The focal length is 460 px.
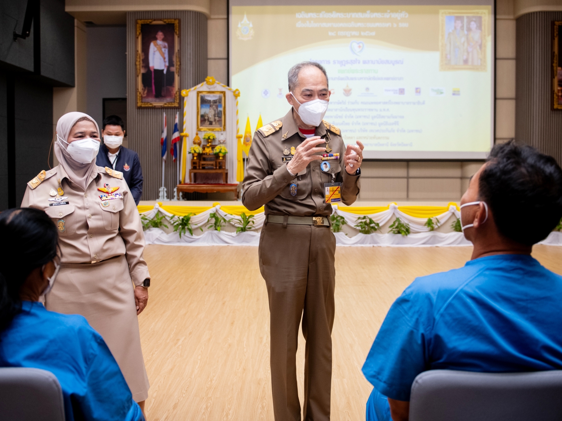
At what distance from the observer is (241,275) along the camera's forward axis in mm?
5096

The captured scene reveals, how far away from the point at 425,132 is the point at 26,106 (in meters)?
8.24

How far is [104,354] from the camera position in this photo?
1.10 metres

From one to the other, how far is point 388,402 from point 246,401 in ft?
4.68

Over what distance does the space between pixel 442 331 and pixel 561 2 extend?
11109mm

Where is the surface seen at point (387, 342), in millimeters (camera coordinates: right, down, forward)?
(237, 293, 1017)

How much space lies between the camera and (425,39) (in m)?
9.73

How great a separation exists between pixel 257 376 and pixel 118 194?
1.37 metres

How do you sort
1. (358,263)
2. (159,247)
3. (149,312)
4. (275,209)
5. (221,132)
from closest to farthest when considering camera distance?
(275,209) < (149,312) < (358,263) < (159,247) < (221,132)

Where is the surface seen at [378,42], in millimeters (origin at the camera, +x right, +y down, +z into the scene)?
(2075, -3572, 9741)

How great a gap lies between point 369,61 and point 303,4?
1836mm

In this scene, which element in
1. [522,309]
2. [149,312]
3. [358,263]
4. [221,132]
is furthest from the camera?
[221,132]

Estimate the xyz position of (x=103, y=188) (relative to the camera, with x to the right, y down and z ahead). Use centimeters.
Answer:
(-71, -9, 185)

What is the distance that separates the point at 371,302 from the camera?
404cm

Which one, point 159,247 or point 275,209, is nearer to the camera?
point 275,209

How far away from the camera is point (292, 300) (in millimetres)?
1875

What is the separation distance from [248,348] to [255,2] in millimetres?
8582

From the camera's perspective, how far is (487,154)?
42.3 inches

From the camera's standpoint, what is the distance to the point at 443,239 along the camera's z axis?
7161mm

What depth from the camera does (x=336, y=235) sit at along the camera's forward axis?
6.87 m

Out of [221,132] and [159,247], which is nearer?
[159,247]

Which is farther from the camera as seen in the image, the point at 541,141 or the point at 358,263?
the point at 541,141

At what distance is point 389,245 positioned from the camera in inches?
279
